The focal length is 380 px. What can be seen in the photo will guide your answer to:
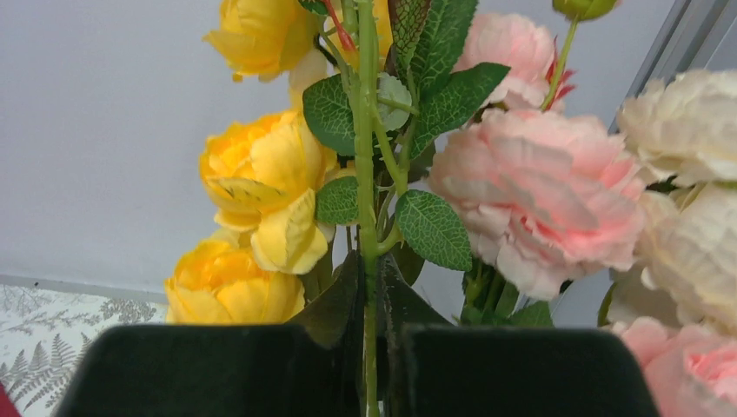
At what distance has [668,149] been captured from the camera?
0.13 metres

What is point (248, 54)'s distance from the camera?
137 millimetres

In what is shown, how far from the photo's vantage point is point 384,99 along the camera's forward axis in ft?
0.39

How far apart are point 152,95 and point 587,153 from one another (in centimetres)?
39.9

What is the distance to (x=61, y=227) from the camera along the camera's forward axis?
0.50 meters

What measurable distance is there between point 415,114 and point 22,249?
66.9cm

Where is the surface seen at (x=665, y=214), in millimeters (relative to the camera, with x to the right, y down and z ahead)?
(95, 0, 121)

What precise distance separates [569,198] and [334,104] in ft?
0.27

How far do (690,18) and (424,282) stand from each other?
1.219 feet

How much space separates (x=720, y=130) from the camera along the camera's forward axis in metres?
0.12

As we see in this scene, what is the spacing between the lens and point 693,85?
0.13 meters

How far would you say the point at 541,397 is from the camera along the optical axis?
1.19 inches

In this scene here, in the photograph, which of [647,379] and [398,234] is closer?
[647,379]

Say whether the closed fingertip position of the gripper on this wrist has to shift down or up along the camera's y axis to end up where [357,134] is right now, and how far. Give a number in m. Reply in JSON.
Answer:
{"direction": "up", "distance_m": 0.043}

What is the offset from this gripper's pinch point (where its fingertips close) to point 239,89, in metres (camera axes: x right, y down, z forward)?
(-0.128, -0.139, 0.215)

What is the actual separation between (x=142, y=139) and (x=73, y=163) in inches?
4.14

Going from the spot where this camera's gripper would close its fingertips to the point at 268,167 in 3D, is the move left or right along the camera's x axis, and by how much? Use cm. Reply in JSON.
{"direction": "left", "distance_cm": 3.5}

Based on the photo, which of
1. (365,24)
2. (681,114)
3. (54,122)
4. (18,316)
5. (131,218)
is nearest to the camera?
(365,24)

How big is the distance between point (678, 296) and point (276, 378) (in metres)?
0.13

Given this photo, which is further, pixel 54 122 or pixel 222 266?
pixel 54 122

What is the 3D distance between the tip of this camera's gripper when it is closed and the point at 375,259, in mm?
19

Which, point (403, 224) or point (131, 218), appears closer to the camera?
point (403, 224)

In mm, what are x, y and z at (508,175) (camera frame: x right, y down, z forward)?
(43, -12, 118)

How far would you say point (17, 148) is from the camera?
0.43m

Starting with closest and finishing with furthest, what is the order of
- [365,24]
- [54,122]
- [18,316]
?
[365,24] → [54,122] → [18,316]

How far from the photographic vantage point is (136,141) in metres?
0.41

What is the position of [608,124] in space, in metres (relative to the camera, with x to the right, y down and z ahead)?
(0.222, -0.083, 0.349)
